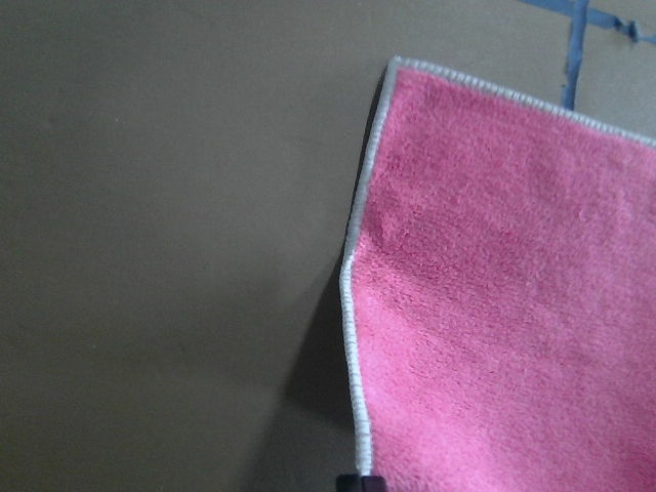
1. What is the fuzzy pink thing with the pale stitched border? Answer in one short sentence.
It looks like a cloth or small towel.
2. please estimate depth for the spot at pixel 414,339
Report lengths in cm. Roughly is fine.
Depth: 23 centimeters.
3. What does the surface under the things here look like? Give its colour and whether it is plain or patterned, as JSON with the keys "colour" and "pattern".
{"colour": "greyish brown", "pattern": "plain"}
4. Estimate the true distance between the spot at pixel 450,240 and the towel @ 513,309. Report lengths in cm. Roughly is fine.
About 5 centimeters, straight-line.
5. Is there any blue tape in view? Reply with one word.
Yes
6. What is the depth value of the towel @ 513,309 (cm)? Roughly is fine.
Somewhere near 24 centimeters.
